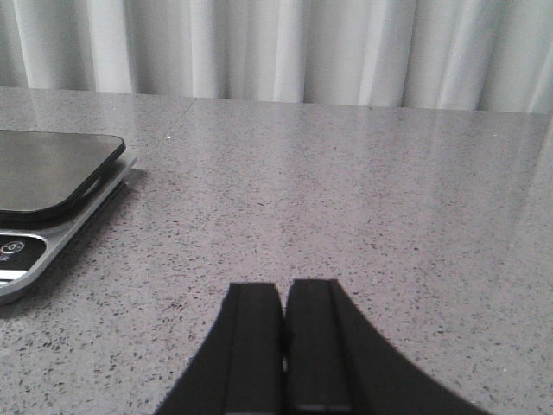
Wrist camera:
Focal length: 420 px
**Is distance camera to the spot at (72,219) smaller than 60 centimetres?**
yes

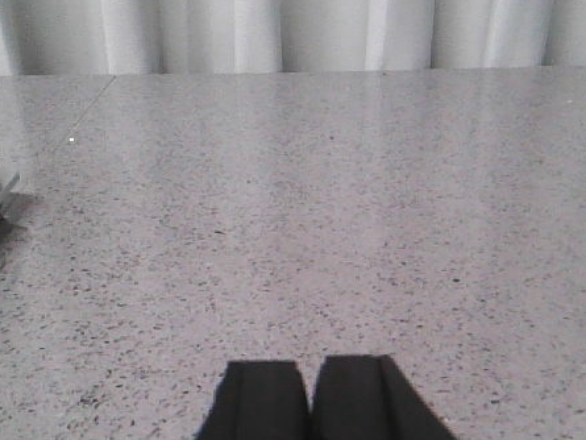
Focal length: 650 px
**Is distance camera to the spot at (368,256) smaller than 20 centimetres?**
no

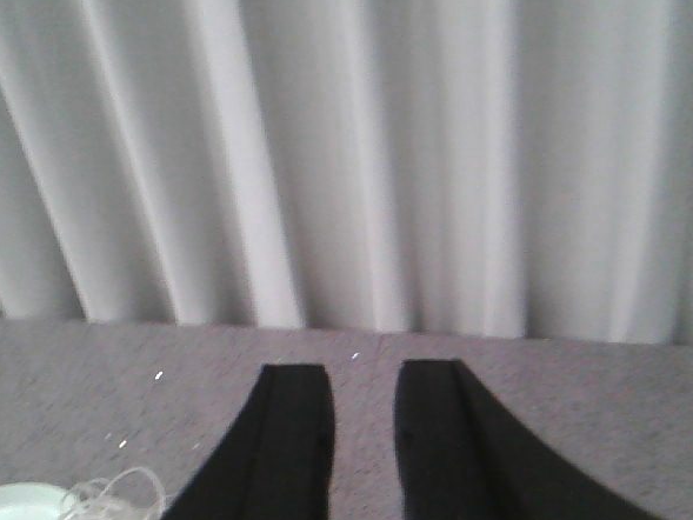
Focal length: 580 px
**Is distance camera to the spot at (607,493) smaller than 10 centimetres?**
yes

